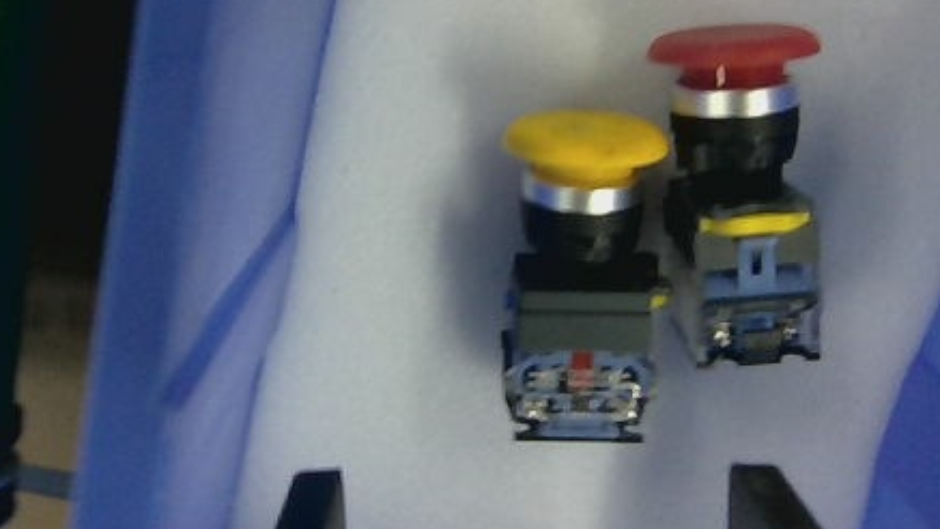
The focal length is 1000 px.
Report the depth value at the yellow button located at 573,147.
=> 23.0 cm.
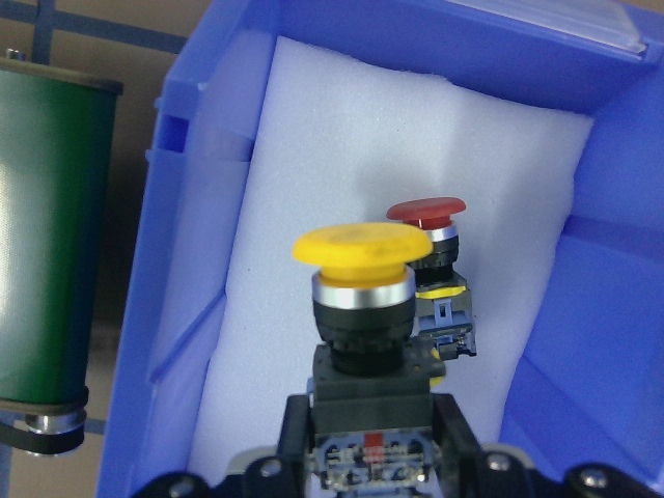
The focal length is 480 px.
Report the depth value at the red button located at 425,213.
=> 22.7 cm.
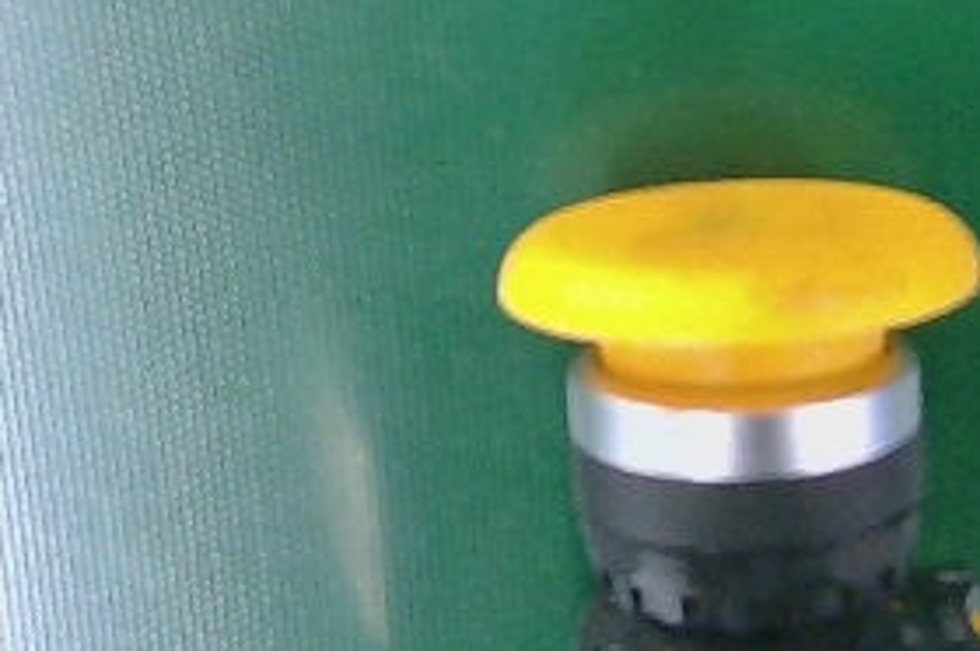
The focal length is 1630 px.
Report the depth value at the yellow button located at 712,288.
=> 13.1 cm.
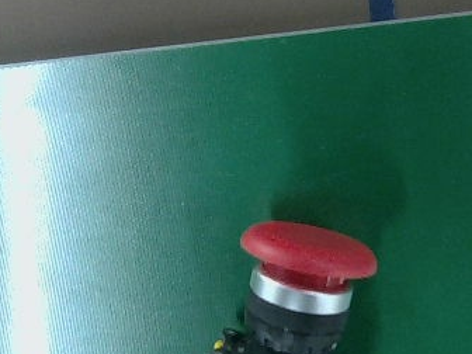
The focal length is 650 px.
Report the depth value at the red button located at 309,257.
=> 18.0 cm.
